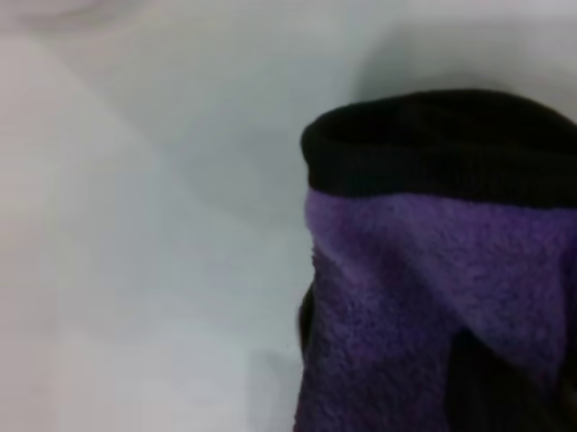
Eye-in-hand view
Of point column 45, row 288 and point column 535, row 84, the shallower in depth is point column 535, row 84.
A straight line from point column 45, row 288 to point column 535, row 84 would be 131mm long.
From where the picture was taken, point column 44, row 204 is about 146mm away.
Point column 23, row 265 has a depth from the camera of 150mm.
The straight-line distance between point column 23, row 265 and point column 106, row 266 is 24mm.
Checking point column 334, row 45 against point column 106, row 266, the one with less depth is point column 334, row 45.
